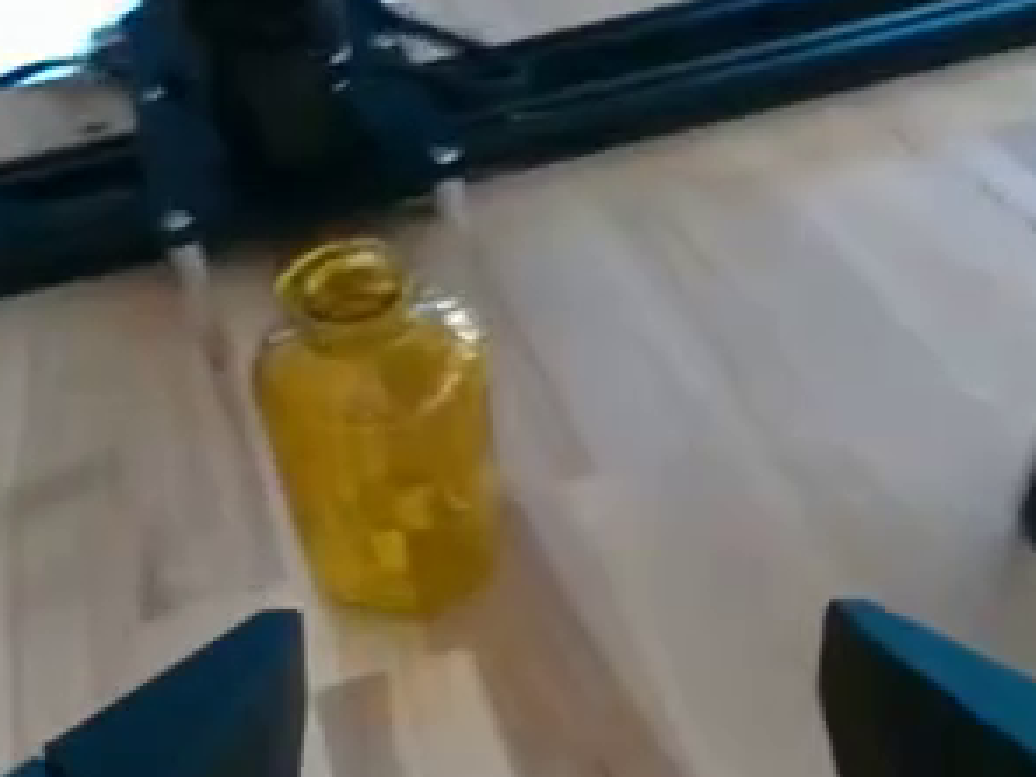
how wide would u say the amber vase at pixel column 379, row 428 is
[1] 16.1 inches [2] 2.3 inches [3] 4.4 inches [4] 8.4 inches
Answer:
[2] 2.3 inches
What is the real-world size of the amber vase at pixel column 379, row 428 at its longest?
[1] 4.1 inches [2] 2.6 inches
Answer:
[1] 4.1 inches
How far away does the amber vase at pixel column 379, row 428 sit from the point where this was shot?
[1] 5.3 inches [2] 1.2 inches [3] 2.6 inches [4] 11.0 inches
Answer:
[4] 11.0 inches
